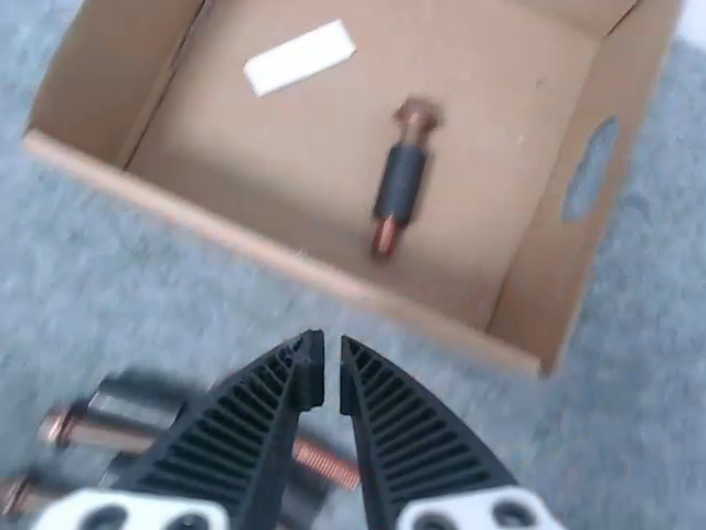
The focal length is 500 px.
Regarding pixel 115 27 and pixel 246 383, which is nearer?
pixel 246 383

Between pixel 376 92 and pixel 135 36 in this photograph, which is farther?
pixel 376 92

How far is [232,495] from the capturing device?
8.1 cm

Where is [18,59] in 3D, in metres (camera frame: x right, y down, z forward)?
(-0.162, -0.097, 0.232)

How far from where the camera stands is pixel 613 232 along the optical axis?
0.795 feet

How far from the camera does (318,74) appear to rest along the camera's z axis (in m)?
0.239

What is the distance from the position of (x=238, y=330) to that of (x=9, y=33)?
17.9 centimetres

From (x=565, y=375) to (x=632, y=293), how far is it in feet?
0.172

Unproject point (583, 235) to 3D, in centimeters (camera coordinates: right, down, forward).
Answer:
(8.1, -1.1, 18.4)

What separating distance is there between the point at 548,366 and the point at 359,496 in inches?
4.18

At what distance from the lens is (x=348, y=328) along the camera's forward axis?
0.741ft

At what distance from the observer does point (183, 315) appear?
221 millimetres

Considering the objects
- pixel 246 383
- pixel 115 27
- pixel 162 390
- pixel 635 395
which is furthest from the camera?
pixel 635 395

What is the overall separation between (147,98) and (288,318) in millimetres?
117

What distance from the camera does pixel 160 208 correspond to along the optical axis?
15.9 cm

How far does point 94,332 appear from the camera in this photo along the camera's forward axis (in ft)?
0.712

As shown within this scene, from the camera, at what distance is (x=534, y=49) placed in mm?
251

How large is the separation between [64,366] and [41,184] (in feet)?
0.267

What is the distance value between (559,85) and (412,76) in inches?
2.93

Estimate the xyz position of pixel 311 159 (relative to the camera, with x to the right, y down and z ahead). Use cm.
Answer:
(-2.4, -5.0, 23.3)

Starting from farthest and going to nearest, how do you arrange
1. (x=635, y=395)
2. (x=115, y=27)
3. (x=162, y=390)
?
(x=635, y=395), (x=162, y=390), (x=115, y=27)

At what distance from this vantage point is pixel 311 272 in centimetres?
15.9

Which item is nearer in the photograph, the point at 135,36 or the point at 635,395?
the point at 135,36
